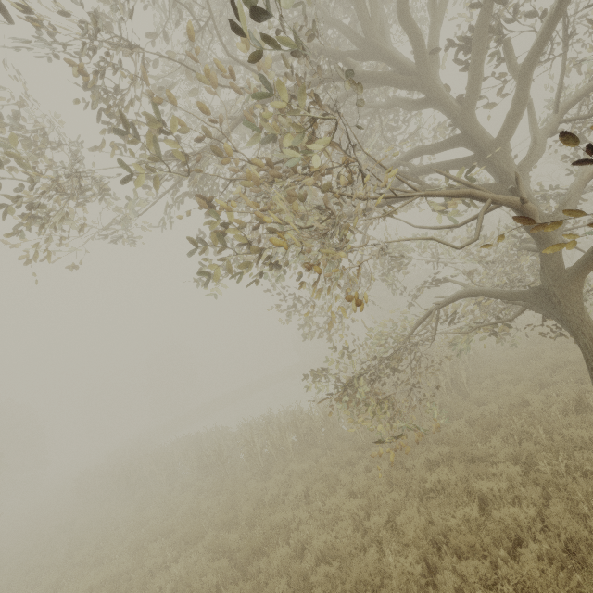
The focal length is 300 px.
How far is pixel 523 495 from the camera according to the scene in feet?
18.5

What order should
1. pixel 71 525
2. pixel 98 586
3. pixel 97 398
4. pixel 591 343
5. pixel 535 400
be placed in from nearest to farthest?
pixel 591 343 < pixel 535 400 < pixel 98 586 < pixel 71 525 < pixel 97 398

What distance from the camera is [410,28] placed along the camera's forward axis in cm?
526

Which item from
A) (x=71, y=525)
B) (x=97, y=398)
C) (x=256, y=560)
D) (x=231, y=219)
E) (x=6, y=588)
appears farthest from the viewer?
(x=97, y=398)

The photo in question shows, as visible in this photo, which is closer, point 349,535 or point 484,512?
point 484,512

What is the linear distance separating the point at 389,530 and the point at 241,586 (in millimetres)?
3262

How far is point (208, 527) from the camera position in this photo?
9859 mm

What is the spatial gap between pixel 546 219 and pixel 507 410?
247 inches

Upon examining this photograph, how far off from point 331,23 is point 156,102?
6004 millimetres

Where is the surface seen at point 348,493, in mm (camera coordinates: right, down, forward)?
(1480, 5567, 8383)

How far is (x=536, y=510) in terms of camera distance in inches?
206

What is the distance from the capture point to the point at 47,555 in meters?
13.3

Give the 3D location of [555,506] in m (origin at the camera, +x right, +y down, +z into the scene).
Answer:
(4.46, 3.61, 5.10)

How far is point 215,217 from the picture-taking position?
3.47 m

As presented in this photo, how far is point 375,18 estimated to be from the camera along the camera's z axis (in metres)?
6.13

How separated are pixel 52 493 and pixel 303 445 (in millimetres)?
32834

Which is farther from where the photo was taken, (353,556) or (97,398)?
(97,398)

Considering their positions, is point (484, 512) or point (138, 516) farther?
point (138, 516)

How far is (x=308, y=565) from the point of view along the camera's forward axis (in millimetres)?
6223

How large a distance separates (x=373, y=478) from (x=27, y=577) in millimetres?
14156
